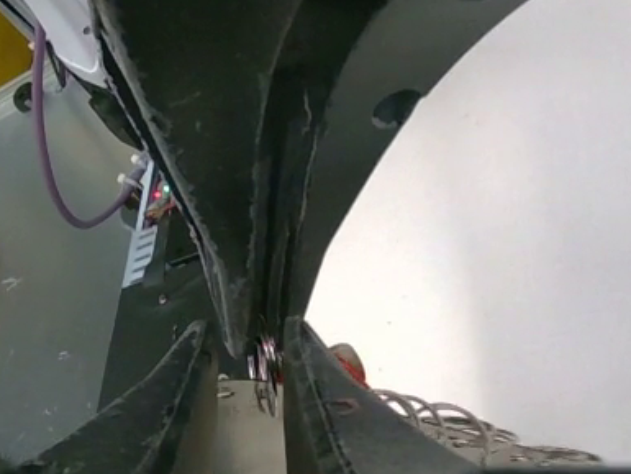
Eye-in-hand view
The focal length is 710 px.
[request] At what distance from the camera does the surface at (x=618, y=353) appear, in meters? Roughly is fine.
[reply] 0.34 meters from the camera.
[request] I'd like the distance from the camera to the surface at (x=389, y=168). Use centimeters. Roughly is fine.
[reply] Approximately 49 centimeters.
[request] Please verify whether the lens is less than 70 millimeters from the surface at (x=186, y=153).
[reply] no
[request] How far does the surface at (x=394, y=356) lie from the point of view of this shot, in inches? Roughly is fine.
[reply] Around 16 inches.
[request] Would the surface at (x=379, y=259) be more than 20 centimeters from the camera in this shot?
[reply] yes
